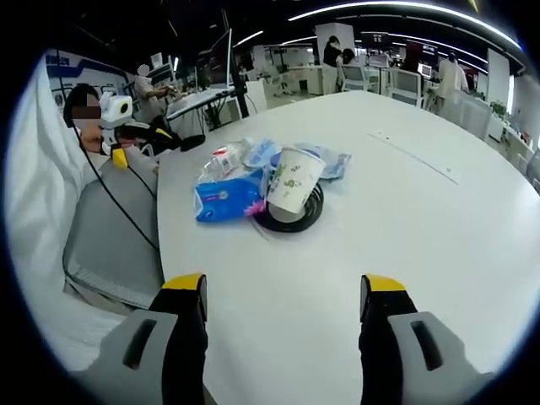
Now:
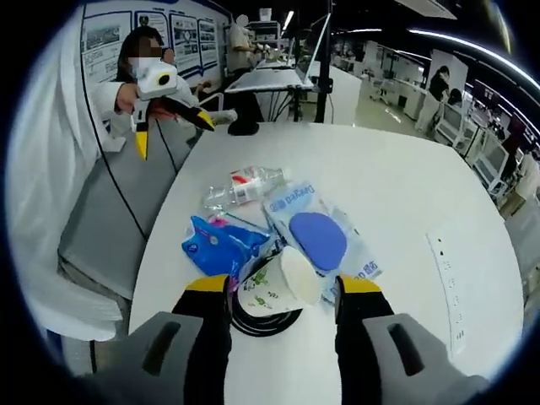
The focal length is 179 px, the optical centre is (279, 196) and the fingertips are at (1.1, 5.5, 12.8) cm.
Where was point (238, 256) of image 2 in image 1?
[250, 186]
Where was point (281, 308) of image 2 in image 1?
[307, 177]
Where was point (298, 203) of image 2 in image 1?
[268, 153]
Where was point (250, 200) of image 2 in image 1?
[232, 167]
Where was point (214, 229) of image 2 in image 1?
[221, 185]
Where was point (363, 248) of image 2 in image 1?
[329, 151]
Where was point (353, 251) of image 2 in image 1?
[324, 154]
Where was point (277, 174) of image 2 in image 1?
[243, 142]
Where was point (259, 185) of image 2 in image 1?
[235, 151]
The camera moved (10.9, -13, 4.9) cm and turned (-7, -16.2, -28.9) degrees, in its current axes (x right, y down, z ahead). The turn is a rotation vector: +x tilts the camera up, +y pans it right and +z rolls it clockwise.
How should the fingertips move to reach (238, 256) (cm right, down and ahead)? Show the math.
Match in image 1: (250, 186)
Lens distortion: small
Corrected for the turn = (250, 186) rotated by (7, 16.2, 28.9) degrees = (313, 164)
Shift in y = 164 - 256 = -92 px
Pixels from centre = 164 - 196 = -32 px
Depth = (focal length · move down - pixels from centre · move ahead) / shift = (179 · (-13) - (-32) · 4.9) / (-92) = (-2327 - (-156.8)) / (-92) = -2170.2 / (-92) = 23.6 cm
Right of the camera ≈ -5.8 cm
Down from the camera ≈ 8.5 cm
Offset = (right, down, depth) - fingertips = (-5.8, 8.5, 23.6) - (1.1, 5.5, 12.8) = (-6.9, 3.0, 10.8) cm
Would closing now pinch that exact spot? no
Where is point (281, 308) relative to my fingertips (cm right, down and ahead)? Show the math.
Match in image 1: (307, 177)
Lens distortion: too large to triangulate
Depth ≈ 16.1 cm
Right of the camera ≈ 0.1 cm
Down from the camera ≈ 11.7 cm
Offset = (right, down, depth) - fingertips = (0.1, 11.7, 16.1) - (1.1, 5.5, 12.8) = (-1.0, 6.2, 3.3) cm
Would closing now pinch that exact spot? no
